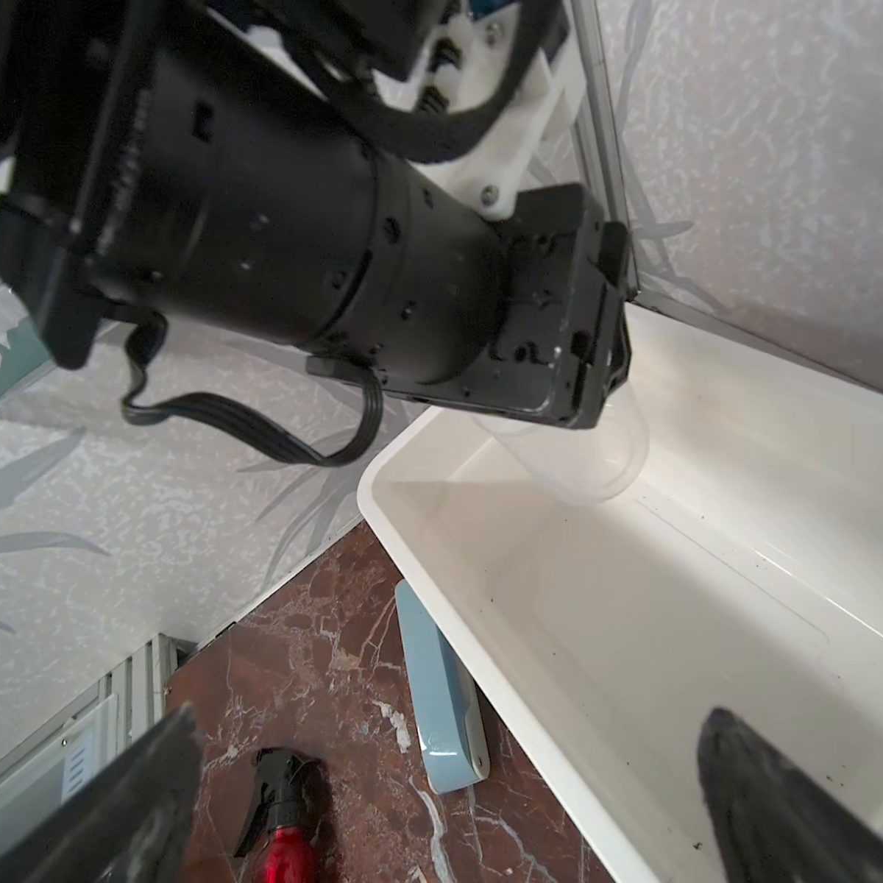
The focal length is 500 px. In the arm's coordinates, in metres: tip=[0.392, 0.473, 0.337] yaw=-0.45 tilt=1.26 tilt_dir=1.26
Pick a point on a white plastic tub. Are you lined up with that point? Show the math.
White plastic tub: pixel (846, 568)
Going straight down, the gripper lands at: (592, 840)
Offset right in the picture ≈ 0.170 m
Offset up in the picture ≈ 0.136 m
Picture right, in the arm's axes = (cos(yaw), sin(yaw)) = (cos(-0.45), sin(-0.45)) = (0.900, -0.435)
Picture up, in the arm's axes = (-sin(yaw), cos(yaw)) = (0.435, 0.900)
Move = offset right × picture right + offset up × picture up = 0.170 × (0.900, -0.435) + 0.136 × (0.435, 0.900) = (0.212, 0.048) m
Goal = tip + move = (0.392, 0.473) + (0.212, 0.048) = (0.604, 0.521) m
Distance to move = √(0.212² + 0.048²) = 0.217 m
Lined up (within 0.02 m)? 0.217 ≥ 0.02, so no
